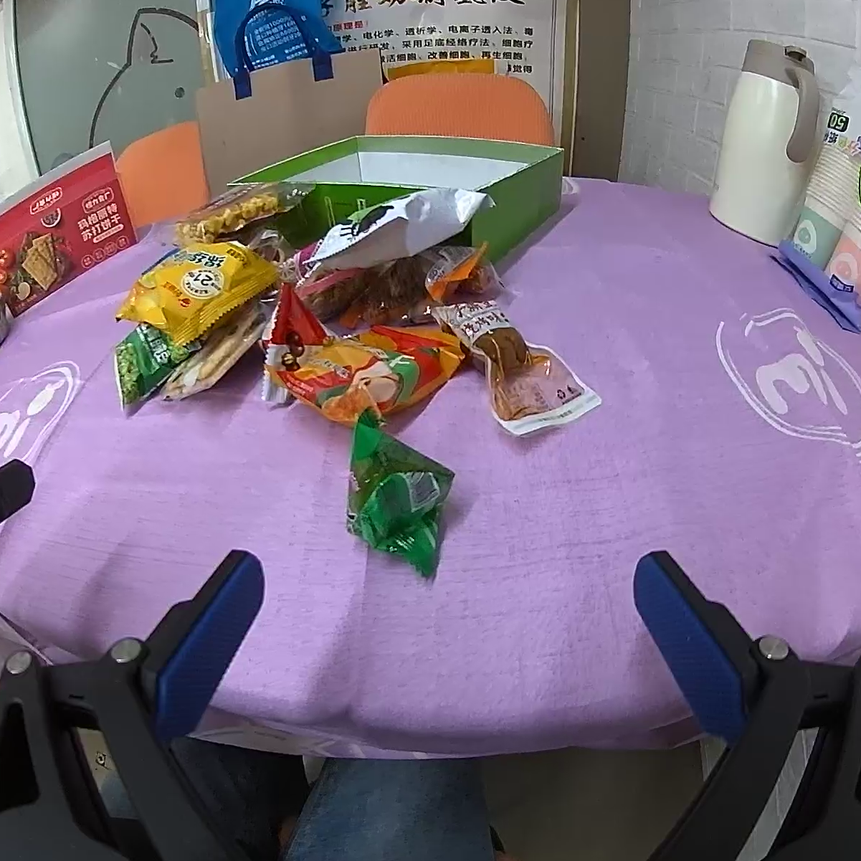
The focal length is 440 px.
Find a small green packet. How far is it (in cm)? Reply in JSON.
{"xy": [399, 491], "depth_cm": 14.5}
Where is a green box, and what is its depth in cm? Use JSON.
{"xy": [399, 164], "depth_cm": 47.4}
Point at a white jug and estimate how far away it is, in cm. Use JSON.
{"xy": [753, 151], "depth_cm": 32.9}
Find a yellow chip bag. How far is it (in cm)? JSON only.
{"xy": [196, 284], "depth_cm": 20.6}
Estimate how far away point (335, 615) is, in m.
0.148
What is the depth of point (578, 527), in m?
0.169
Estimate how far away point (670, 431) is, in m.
0.201
